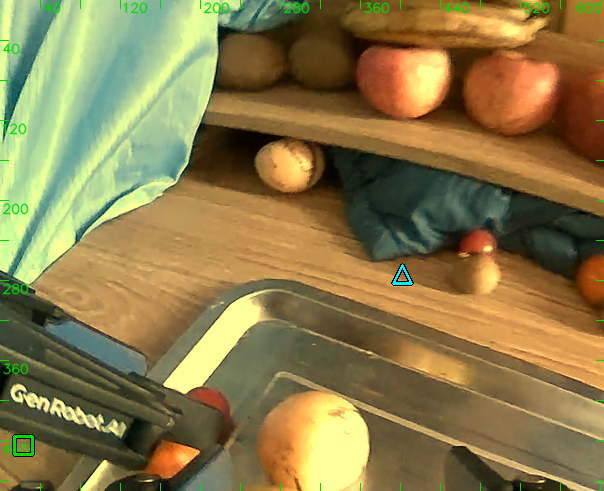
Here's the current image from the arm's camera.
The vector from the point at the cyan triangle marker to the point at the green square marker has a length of 25.6 cm.
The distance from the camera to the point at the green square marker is 23.2 cm.
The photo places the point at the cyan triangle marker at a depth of 32.3 cm.
